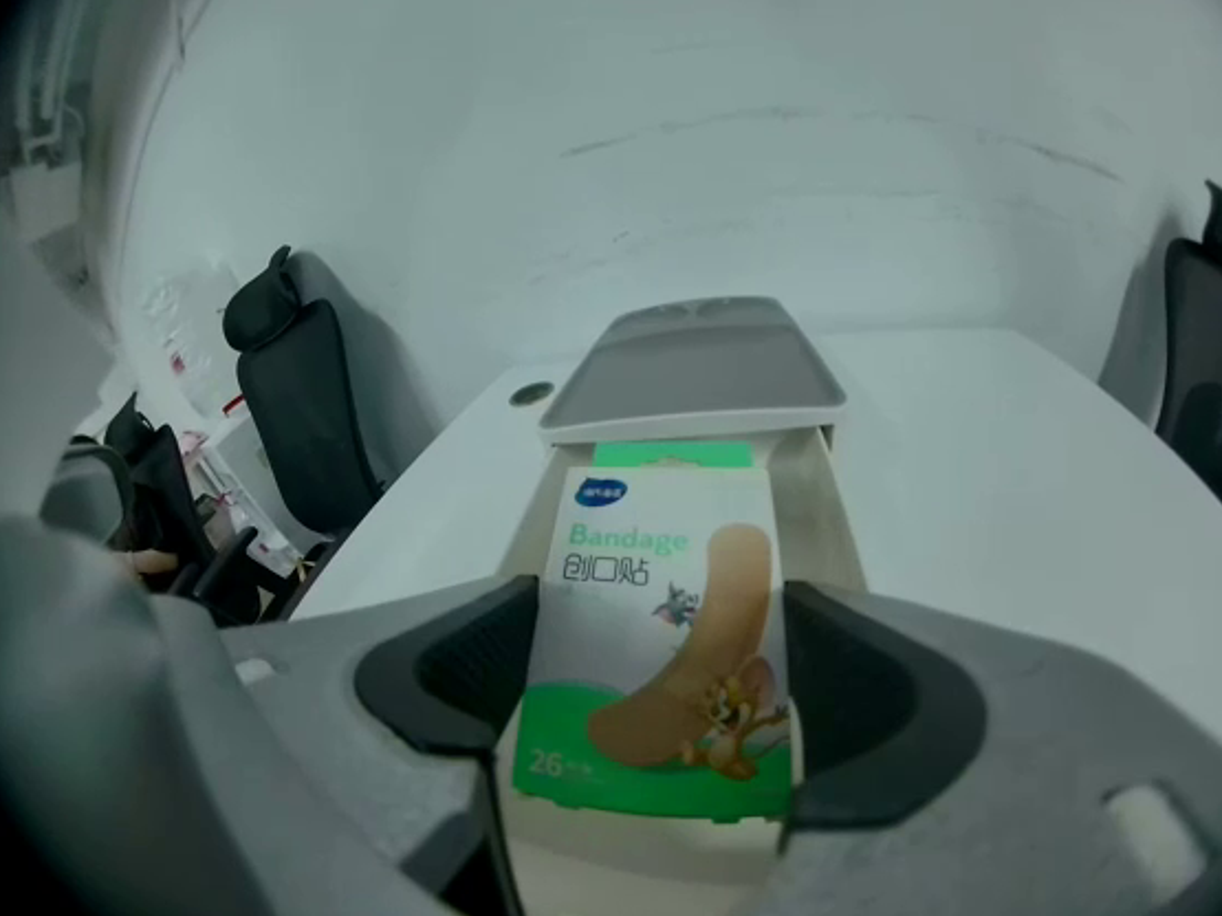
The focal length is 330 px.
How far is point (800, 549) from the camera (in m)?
0.184
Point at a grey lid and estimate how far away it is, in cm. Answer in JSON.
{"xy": [718, 364], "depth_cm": 25.3}
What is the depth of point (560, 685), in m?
0.072
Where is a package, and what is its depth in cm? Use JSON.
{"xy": [655, 705], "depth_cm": 6.8}
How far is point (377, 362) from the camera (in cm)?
61.9
